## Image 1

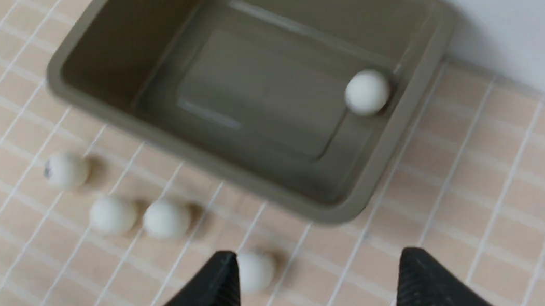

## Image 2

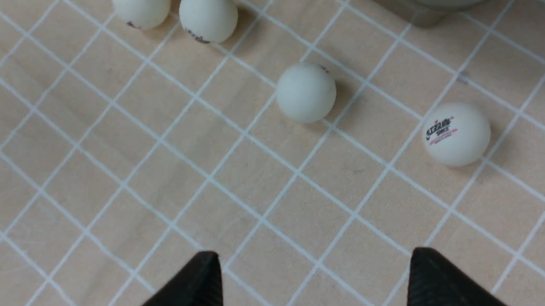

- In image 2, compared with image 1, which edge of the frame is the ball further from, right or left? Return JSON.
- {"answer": "left"}
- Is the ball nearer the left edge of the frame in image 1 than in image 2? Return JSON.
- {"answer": "yes"}
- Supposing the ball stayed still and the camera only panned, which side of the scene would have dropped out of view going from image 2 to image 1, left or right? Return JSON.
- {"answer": "left"}
